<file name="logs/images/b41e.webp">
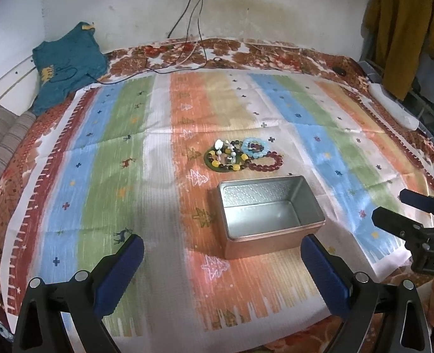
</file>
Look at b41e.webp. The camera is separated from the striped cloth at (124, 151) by 39.4 centimeters.
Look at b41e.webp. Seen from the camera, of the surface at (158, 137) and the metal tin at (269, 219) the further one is the surface at (158, 137).
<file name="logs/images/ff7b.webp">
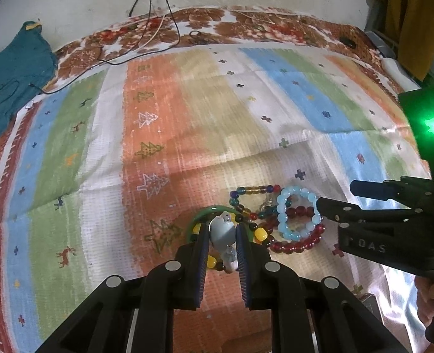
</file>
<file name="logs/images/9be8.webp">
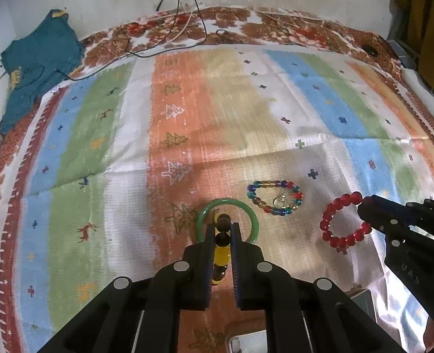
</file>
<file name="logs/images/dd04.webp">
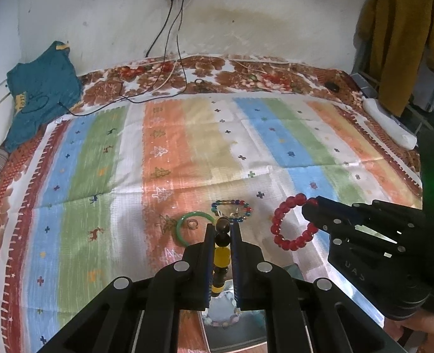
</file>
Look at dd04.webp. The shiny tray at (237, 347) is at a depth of 18.9 centimeters.
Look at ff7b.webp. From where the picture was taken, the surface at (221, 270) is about 17.8 centimeters away.
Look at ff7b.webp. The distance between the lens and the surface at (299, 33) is 59.9 centimeters.
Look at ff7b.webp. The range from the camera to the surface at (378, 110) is 37.9 centimeters.
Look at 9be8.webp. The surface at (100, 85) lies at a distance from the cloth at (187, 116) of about 29.8 centimeters.
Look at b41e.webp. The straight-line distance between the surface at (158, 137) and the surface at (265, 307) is 39.4 centimeters.
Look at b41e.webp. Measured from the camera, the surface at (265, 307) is 20.9 centimeters away.
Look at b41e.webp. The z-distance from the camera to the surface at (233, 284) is 23.4 centimeters.
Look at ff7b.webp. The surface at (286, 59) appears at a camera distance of 46.5 centimeters.
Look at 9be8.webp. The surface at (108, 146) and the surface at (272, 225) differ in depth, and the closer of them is the surface at (272, 225).
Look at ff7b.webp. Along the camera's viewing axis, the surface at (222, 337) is 14.5 centimeters out.
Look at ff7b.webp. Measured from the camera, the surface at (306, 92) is 36.7 centimeters away.
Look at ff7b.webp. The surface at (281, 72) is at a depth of 41.0 centimeters.
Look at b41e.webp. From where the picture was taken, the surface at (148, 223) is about 28.8 centimeters away.
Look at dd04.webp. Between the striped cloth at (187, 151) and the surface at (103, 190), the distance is 21.5 centimeters.
